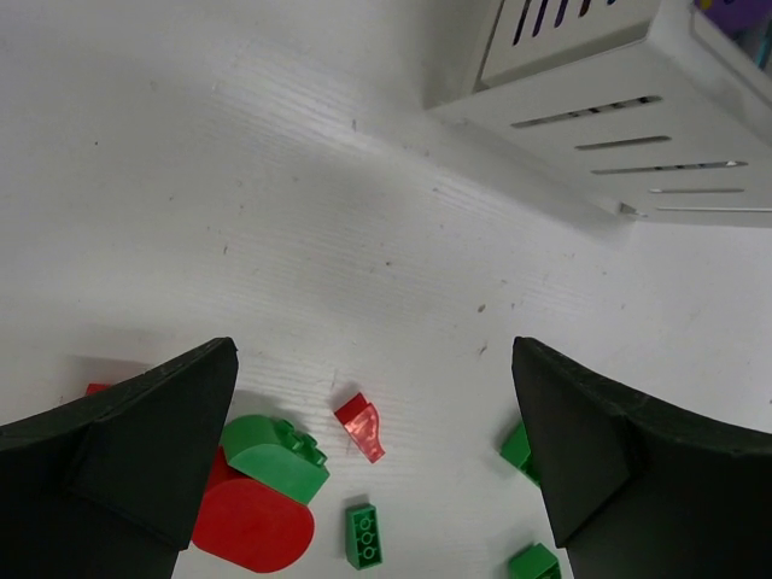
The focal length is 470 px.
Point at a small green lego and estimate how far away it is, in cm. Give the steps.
Location: (363, 539)
Opposite edges: (347, 539), (378, 535)
Apparent size = sqrt((378 - 347)^2 + (539 - 535)^2) = 31 px
Real size: about 1.8 cm
Distance from the camera = focal length * real size / apparent size = 470 * 1.8 / 31 = 27.3 cm
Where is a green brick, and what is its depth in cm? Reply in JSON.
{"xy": [537, 557], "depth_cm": 34.1}
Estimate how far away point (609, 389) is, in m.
0.098
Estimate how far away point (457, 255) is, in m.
0.274
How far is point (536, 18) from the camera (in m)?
0.205
